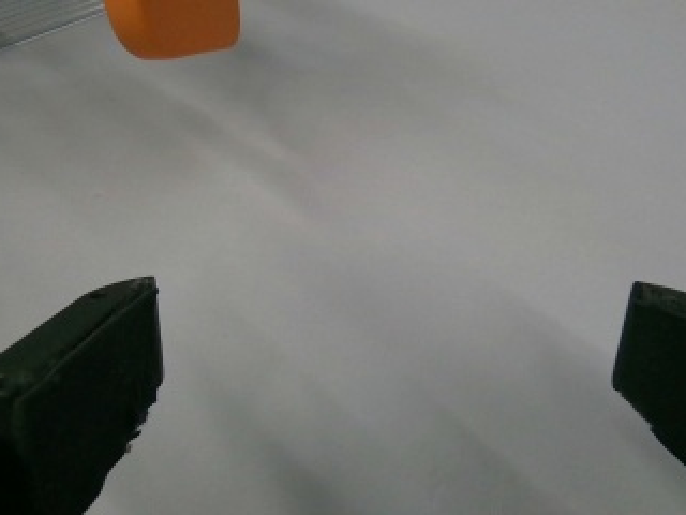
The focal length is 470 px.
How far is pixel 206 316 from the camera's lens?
15.3 centimetres

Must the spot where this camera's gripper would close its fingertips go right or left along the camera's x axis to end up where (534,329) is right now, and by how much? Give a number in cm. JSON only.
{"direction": "right", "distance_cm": 5.1}

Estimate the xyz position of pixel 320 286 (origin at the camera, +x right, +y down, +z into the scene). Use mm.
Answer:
(-8, 10, 159)

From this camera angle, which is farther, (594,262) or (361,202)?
(361,202)

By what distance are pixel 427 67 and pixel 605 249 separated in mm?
137

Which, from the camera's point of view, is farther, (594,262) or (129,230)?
(129,230)

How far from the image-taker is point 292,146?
0.684ft

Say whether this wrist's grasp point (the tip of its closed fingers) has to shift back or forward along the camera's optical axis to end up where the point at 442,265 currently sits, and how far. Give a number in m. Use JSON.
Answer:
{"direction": "forward", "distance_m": 0.050}

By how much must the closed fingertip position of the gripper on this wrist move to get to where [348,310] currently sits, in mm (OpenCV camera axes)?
(-7, 11, 40)

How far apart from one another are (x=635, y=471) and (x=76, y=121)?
0.868ft

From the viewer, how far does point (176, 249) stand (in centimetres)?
17.2

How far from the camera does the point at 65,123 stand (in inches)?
9.01

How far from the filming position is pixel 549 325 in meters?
0.145

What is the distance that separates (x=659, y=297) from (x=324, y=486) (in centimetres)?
8.7

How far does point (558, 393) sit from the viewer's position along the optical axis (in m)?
0.131

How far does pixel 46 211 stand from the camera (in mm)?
189

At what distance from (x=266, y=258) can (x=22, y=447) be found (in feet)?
0.384

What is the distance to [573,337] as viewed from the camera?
5.59 inches

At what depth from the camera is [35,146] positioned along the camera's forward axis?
218 mm

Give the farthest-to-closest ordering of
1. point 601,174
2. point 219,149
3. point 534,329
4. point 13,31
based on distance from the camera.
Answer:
point 13,31, point 219,149, point 601,174, point 534,329

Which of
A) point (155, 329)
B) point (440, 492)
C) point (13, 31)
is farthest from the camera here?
point (13, 31)

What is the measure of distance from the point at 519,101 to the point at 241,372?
0.179 meters

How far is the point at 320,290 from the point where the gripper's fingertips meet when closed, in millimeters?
48

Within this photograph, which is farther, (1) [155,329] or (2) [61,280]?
(2) [61,280]

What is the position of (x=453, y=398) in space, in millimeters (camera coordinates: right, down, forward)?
(31, 40, 132)

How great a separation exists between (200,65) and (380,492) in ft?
0.776

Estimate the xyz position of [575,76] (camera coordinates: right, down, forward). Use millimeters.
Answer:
(118, -92, 235)
